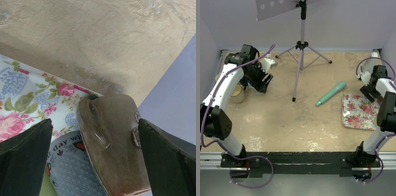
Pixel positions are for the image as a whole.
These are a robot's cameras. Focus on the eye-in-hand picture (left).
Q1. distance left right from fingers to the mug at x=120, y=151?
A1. right by 2.2 cm

